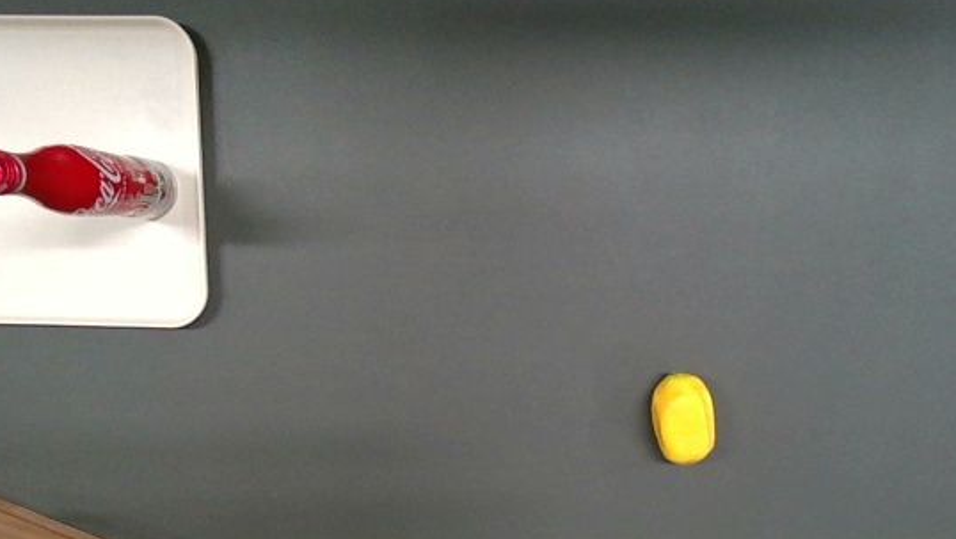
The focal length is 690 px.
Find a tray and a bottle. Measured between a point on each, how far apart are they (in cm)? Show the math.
Tray: at (11, 82), depth ≈ 59.7 cm
Bottle: at (73, 180), depth ≈ 48.2 cm
Offset in the image plane ≈ 17.1 cm
Depth offset = 59.7 - 48.2 = 11.5 cm
Straight-line distance = √(offset in the image plane² + depth offset²) = √(17.1² + 11.5²) = 20.6 cm
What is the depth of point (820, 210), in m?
0.585
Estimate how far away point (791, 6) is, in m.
0.560
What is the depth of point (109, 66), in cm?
59.0
